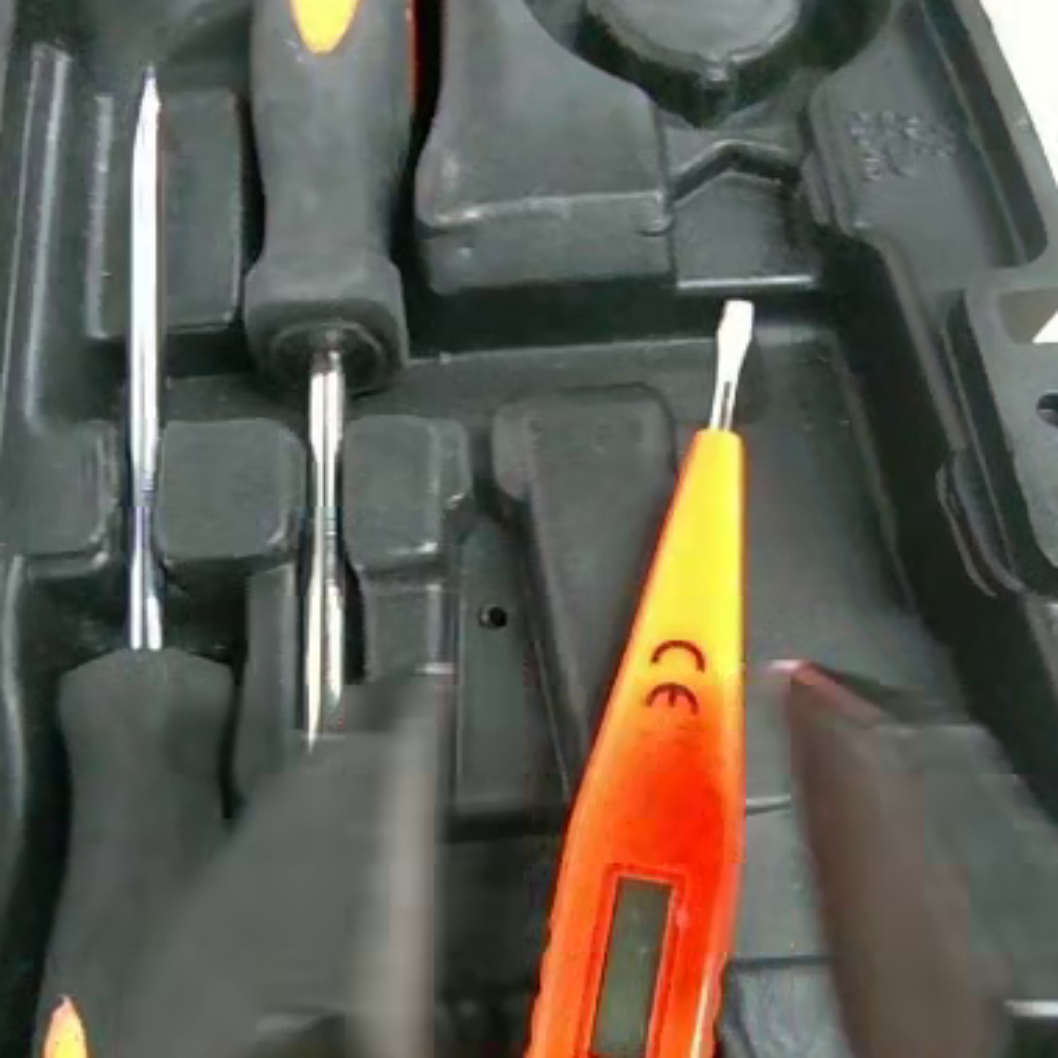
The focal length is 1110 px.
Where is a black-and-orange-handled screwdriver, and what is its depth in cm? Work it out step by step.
Location: (148, 708)
Edge pixels: (62, 682), (232, 694)
Size in the image = sqrt((232 - 62)^2 + (694 - 682)^2) = 170 px
Actual size: about 1.9 cm
Depth = focal length * actual size / size in the image = 1110 * 1.9 / 170 = 12.4 cm
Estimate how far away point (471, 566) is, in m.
0.134
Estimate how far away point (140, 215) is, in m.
0.151
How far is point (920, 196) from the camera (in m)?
0.148
